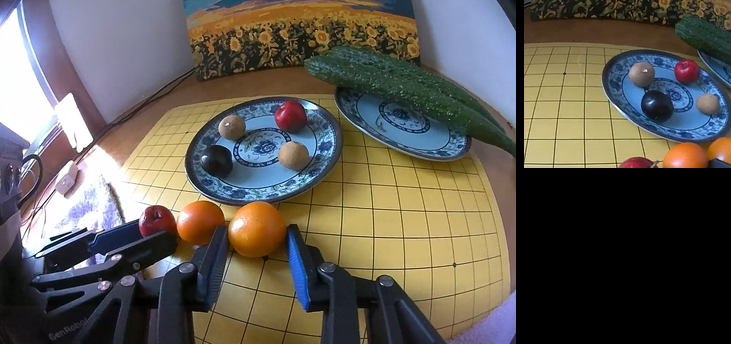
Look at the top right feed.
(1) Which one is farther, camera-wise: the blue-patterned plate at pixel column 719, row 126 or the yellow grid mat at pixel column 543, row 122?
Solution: My answer is the blue-patterned plate.
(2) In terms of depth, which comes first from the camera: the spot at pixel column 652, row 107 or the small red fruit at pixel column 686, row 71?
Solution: The spot at pixel column 652, row 107, by the look of it.
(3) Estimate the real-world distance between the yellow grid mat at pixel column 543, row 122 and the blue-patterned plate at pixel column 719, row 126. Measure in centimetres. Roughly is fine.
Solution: My estimate is 17 centimeters.
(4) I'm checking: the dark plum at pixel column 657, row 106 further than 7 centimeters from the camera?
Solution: yes
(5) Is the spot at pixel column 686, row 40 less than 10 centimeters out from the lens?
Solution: no
